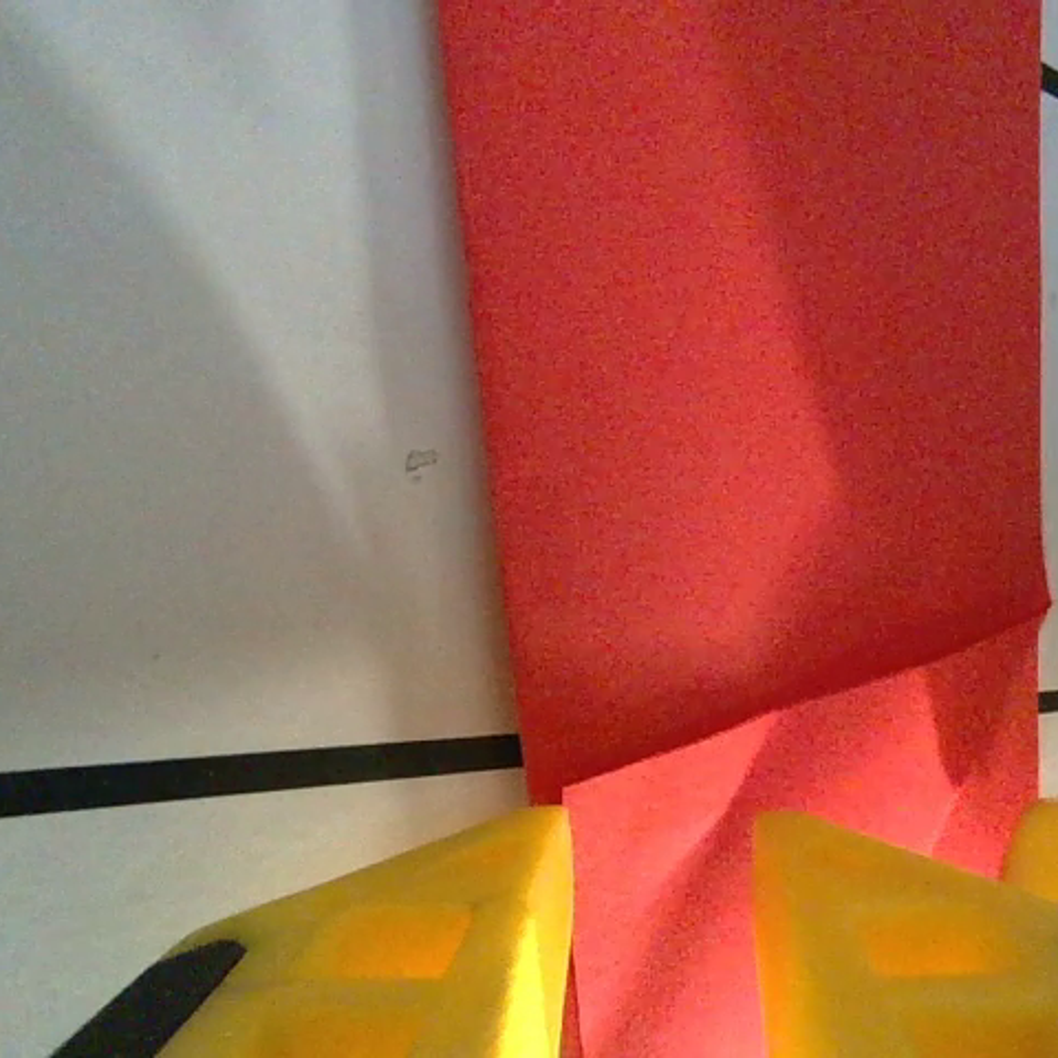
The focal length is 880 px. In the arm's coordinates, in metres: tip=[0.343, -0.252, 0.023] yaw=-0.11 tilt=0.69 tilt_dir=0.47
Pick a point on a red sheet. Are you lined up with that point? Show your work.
Red sheet: pixel (750, 219)
Spot straight below the gripper: (609, 818)
Offset right in the picture ≈ 0.020 m
Offset up in the picture ≈ 0.072 m
Picture right, in the arm's axes = (cos(yaw), sin(yaw)) = (cos(-0.11), sin(-0.11)) = (0.994, -0.110)
Picture up, in the arm's axes = (-sin(yaw), cos(yaw)) = (0.110, 0.994)
Move = offset right · picture right + offset up · picture up = 0.020 · (0.994, -0.110) + 0.072 · (0.110, 0.994) = (0.028, 0.069) m
Target = tip + move = (0.343, -0.252) + (0.028, 0.069) = (0.371, -0.183) m
Length of the move = √(0.028² + 0.069²) = 0.074 m
Lined up (within 0.02 m)? 0.074 ≥ 0.02, so no
